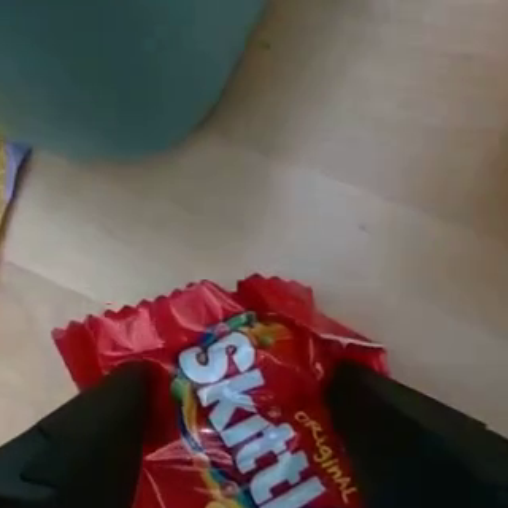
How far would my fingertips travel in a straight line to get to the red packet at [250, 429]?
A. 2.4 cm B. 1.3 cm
A
